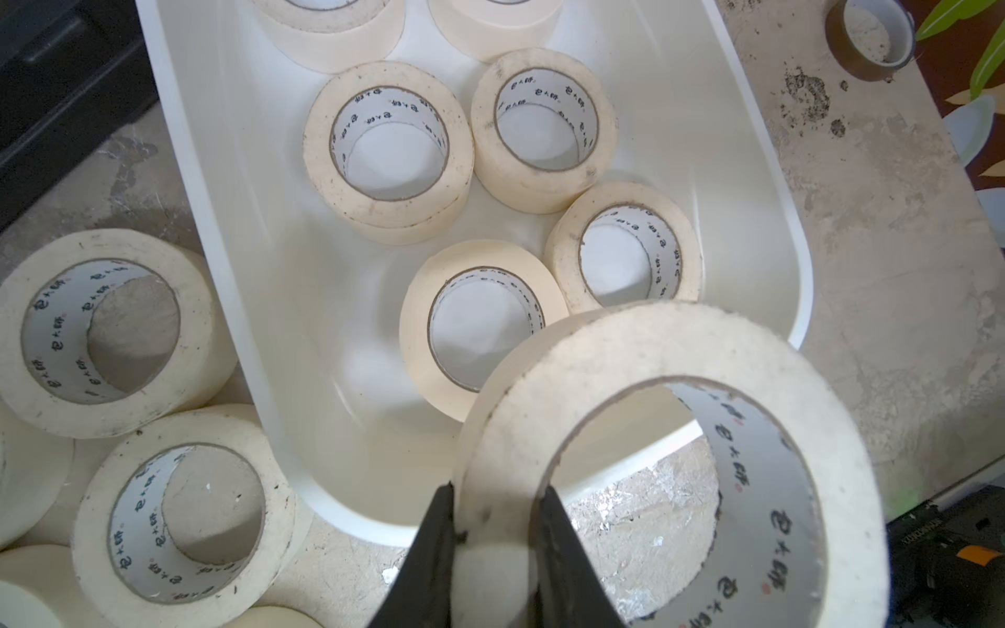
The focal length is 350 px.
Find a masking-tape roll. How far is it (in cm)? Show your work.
Position in the image: (532, 77)
Edges: (474, 135), (617, 125)
Apparent span = √((617 − 474)² + (135 − 125)²) = 143 px
Actual span ≈ 11.3 cm
Distance from the camera = focal length × actual span / apparent span = 350 × 11.3 / 143 = 27.7 cm
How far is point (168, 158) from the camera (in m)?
0.259
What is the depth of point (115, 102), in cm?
23.6
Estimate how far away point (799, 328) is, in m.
0.215
